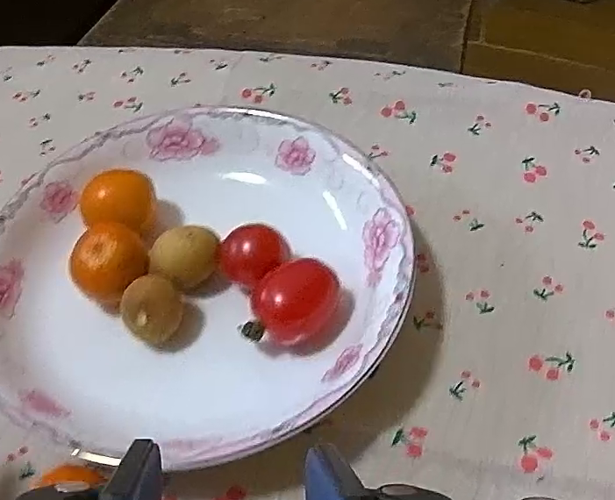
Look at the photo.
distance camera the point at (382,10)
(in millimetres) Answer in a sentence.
The estimated depth of the point at (382,10) from the camera is 451 mm.

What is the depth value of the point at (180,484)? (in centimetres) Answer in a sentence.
From the lens, the point at (180,484) is about 22.6 cm away.

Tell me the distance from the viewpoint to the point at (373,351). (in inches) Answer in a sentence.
The point at (373,351) appears at a camera distance of 8.7 in.

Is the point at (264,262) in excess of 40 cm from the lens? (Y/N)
N

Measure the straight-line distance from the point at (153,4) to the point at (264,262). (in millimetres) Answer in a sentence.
Measured in 3D, the distance from the point at (153,4) to the point at (264,262) is 315 mm.

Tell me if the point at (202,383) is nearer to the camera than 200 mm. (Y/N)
N

